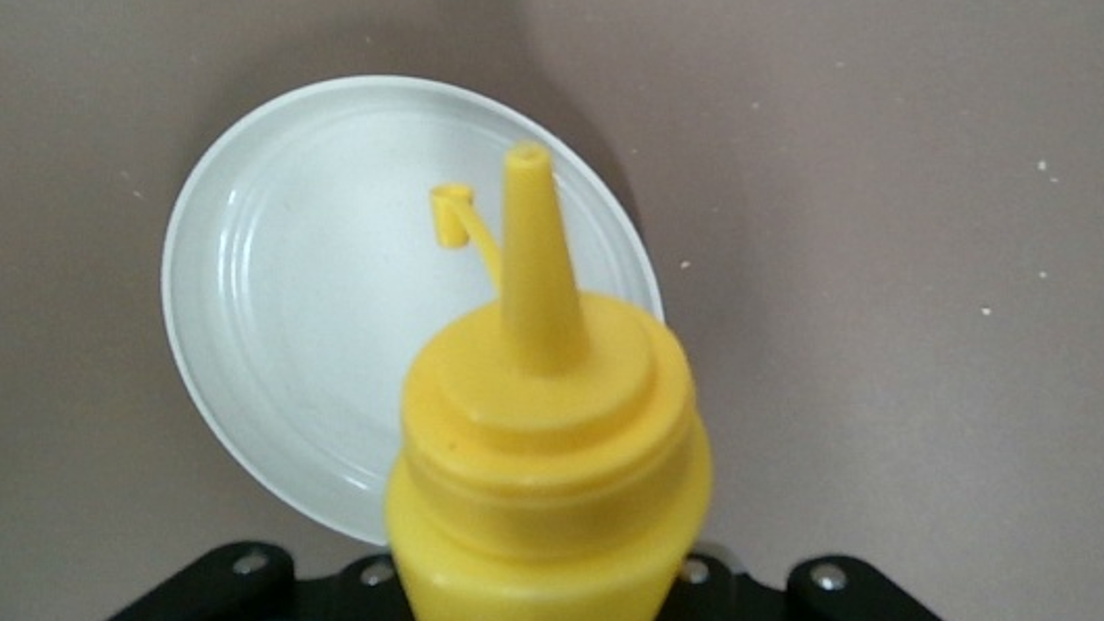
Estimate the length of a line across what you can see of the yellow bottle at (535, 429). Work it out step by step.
Actual span ≈ 4.1 cm
Opposite edges: (400, 429), (705, 429)
Span in pixels = 705 - 400 = 305 px
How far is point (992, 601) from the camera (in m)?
0.353
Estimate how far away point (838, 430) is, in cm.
33.1
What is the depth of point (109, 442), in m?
0.368
